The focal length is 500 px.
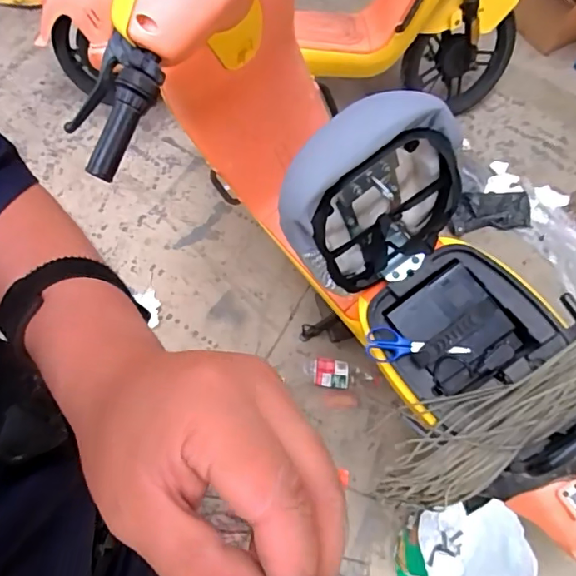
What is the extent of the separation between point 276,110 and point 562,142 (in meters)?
1.225

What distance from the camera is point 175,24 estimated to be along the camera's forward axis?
1.982 ft

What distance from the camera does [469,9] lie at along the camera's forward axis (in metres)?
1.532

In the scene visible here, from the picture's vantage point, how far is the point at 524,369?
831mm

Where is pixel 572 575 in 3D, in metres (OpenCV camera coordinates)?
(0.699, 0.714, 1.259)

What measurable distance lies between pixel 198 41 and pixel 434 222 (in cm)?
48.6

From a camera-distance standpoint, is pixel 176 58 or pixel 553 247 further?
pixel 553 247

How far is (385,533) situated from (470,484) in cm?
55.0

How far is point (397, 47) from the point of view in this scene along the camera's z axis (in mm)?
1495

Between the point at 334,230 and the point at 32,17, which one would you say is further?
the point at 32,17

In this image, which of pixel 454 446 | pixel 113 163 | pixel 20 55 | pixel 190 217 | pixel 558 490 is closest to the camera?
pixel 113 163

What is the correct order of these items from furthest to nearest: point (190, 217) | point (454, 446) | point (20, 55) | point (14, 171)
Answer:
point (20, 55) → point (190, 217) → point (454, 446) → point (14, 171)

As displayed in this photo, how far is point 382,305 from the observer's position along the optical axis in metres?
0.902

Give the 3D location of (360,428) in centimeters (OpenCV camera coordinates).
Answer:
(19.7, 39.0, 137.6)

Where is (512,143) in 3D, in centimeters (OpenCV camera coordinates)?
(77.5, -50.0, 181.3)

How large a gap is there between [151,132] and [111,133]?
120.3cm

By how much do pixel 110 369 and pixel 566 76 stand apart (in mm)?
2237

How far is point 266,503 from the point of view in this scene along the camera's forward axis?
14.6 cm

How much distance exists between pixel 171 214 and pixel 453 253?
1001mm

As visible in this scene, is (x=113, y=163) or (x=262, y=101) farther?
(x=262, y=101)

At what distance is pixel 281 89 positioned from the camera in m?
1.081

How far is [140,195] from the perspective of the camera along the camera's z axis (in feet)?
5.409

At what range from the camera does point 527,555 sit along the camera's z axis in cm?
106.7
